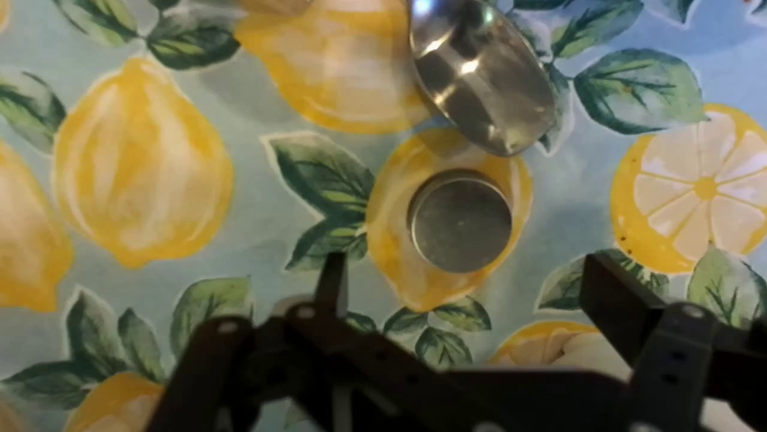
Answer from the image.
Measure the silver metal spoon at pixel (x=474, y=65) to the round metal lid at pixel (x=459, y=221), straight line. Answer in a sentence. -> The vector from the silver metal spoon at pixel (x=474, y=65) to the round metal lid at pixel (x=459, y=221) has a length of 6.1 centimeters.
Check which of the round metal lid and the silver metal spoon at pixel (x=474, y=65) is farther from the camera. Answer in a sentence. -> Comparing how far the round metal lid and the silver metal spoon at pixel (x=474, y=65) are from the camera, the farther is the round metal lid.
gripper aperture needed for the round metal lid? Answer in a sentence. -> The real-world width of the round metal lid is close to 4.2 centimeters.
